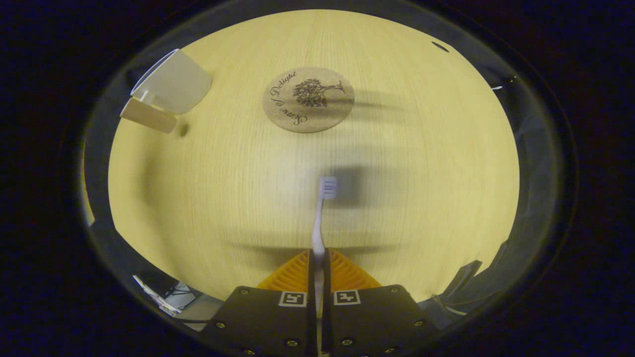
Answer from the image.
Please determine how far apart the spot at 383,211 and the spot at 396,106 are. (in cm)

13.9 cm

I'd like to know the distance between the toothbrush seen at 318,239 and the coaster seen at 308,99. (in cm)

16.5 cm

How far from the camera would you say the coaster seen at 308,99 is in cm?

15.1 cm

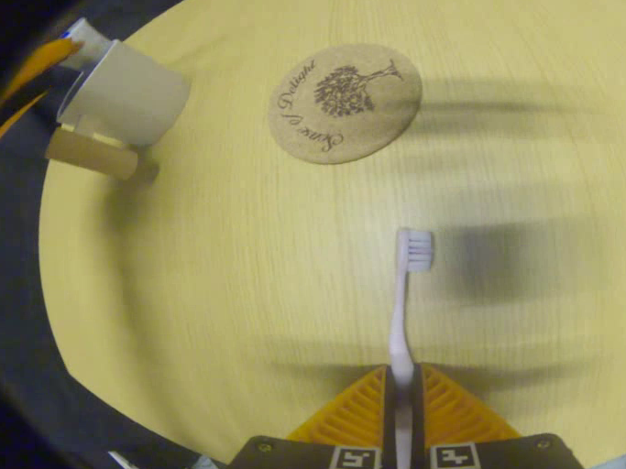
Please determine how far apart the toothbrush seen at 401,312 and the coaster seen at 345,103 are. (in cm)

14.6 cm

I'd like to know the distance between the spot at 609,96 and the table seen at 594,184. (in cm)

7.9 cm

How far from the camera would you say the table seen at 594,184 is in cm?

11.2 cm

